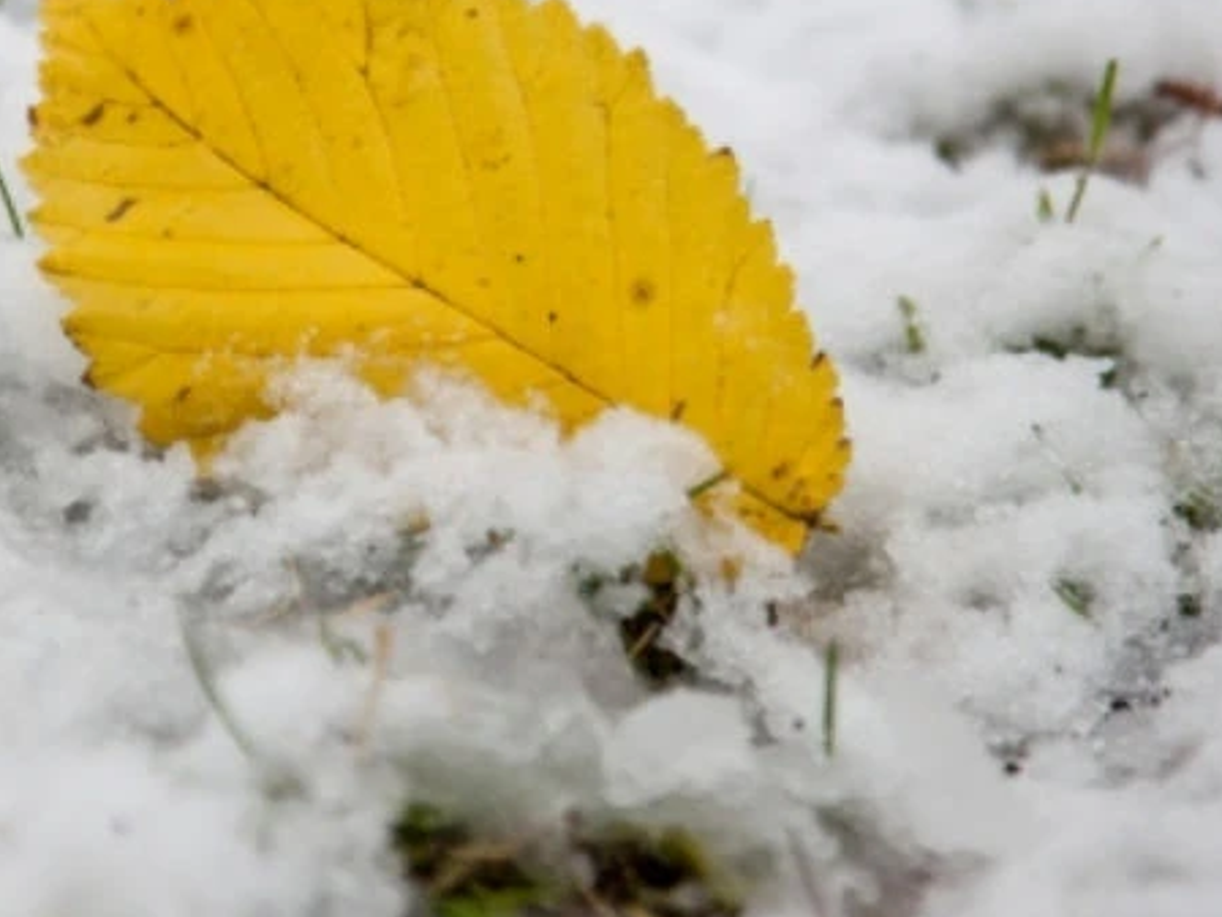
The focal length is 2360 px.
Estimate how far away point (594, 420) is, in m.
0.186
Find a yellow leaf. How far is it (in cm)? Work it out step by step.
Location: (409, 210)
Edge pixels: (42, 96), (834, 374)
Size in the image = sqrt((834 - 42)**2 + (374 - 96)**2) = 839 px
True size ~ 6.5 cm
Depth = focal length * true size / size in the image = 2360 * 6.5 / 839 = 18.3 cm
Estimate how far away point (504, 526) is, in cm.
18.2
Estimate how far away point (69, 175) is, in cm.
18.4
